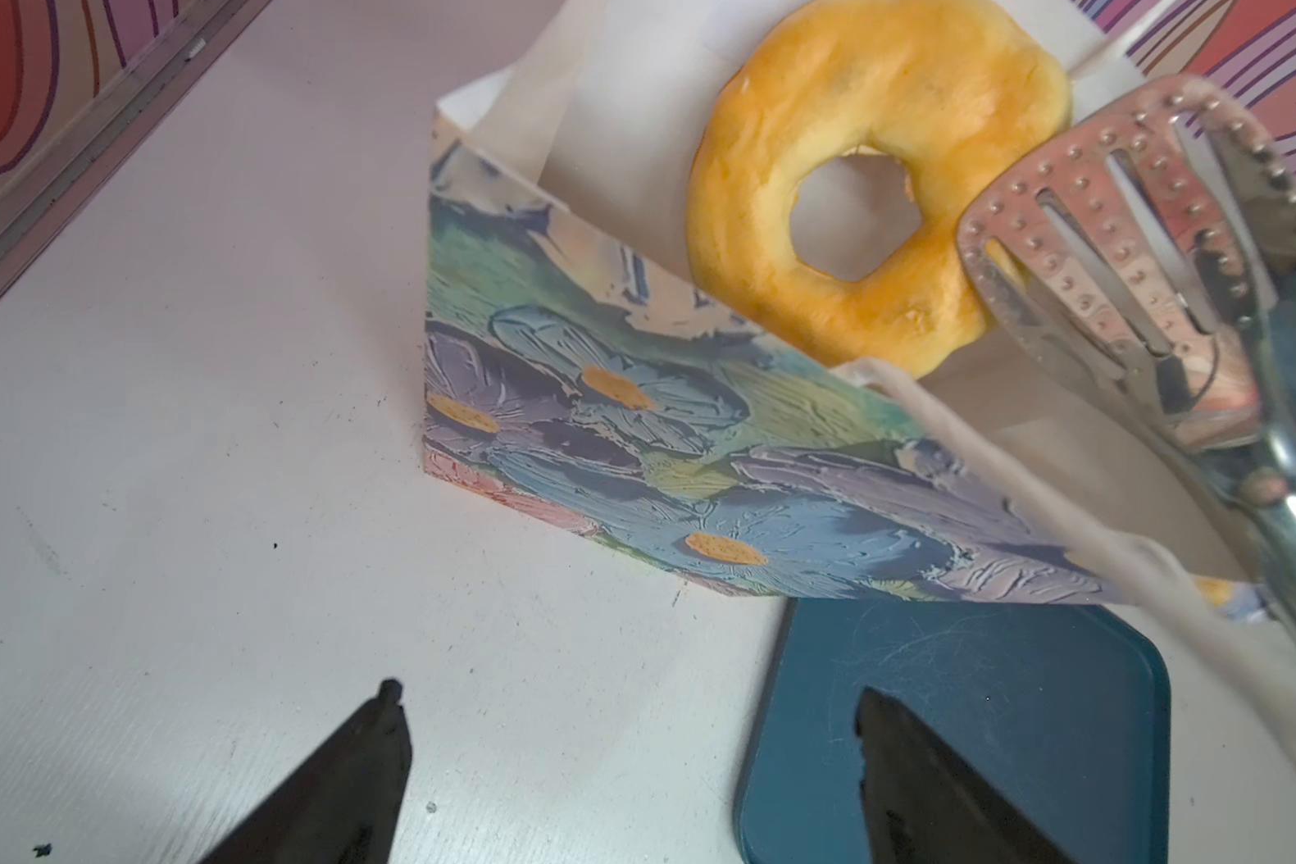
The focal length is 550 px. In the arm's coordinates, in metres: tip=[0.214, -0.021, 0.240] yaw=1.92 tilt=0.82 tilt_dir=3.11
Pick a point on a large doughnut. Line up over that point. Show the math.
Large doughnut: pixel (899, 69)
Where the gripper would land: (473, 633)
Offset right in the picture ≈ 0.066 m
Offset up in the picture ≈ 0.139 m
Picture right, in the arm's axes = (cos(yaw), sin(yaw)) = (cos(1.92), sin(1.92)) = (-0.342, 0.940)
Picture up, in the arm's axes = (-sin(yaw), cos(yaw)) = (-0.940, -0.342)
Move = offset right × picture right + offset up × picture up = 0.066 × (-0.342, 0.940) + 0.139 × (-0.940, -0.342) = (-0.153, 0.015) m
Goal = tip + move = (0.214, -0.021) + (-0.153, 0.015) = (0.061, -0.006) m
Distance to move = √((-0.153)² + 0.015²) = 0.154 m
Lined up to begin with (within 0.02 m)? 0.154 ≥ 0.02, so no
